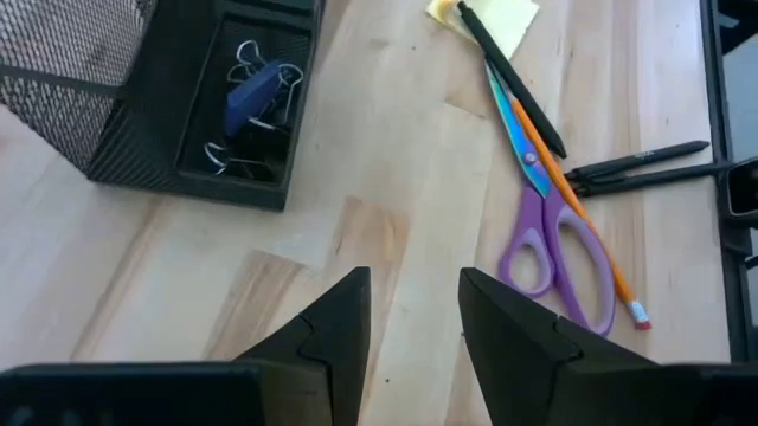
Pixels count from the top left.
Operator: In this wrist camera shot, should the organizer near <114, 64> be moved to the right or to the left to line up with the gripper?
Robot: Right
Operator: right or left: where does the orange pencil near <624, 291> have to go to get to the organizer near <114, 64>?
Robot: Left
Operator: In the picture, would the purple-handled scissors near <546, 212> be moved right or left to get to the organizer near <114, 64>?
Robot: Left
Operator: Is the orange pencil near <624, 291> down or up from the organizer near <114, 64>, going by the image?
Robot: Down
